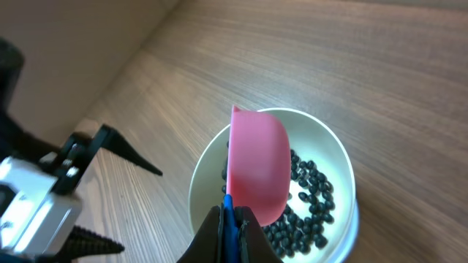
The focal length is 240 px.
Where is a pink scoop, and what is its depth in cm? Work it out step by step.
Position in the image: (259, 158)
Endpoints: (228, 165), (289, 168)
Size in the image = √((289 - 228)² + (168 - 165)²) = 61 px
Physical size ≈ 3.6 cm
Depth = focal length × physical size / size in the image = 240 × 3.6 / 61 = 14.2 cm
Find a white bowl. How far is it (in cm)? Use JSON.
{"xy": [314, 142], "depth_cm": 24.6}
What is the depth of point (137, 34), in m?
0.792
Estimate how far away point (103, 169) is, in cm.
59.4
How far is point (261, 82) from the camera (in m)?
0.424
